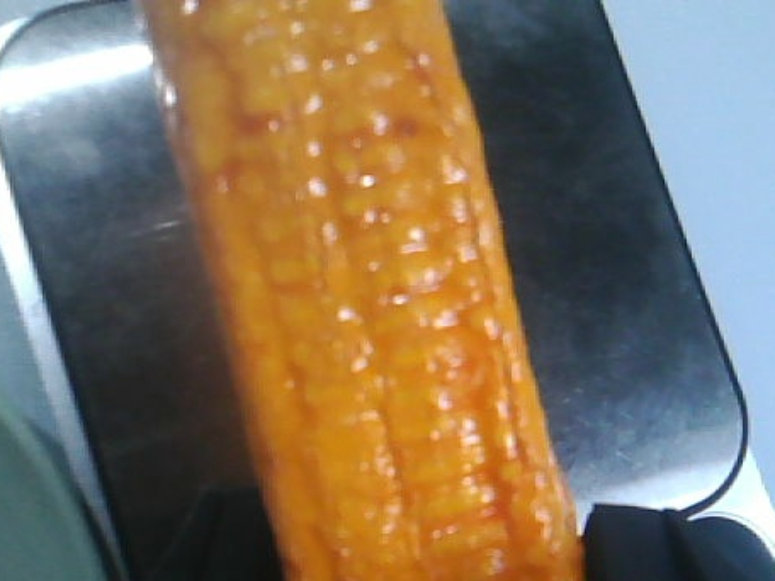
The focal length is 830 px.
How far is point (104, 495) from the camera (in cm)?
15.2
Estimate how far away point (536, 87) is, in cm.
19.0
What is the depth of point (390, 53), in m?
0.092
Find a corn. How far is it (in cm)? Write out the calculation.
Location: (328, 140)
Opposite edges: (243, 407), (523, 336)
Size in pixels = √((523 − 243)² + (407 − 336)²) = 289 px
Actual size ≈ 3.3 cm
Depth = focal length × actual size / size in pixels = 830 × 3.3 / 289 = 9.5 cm
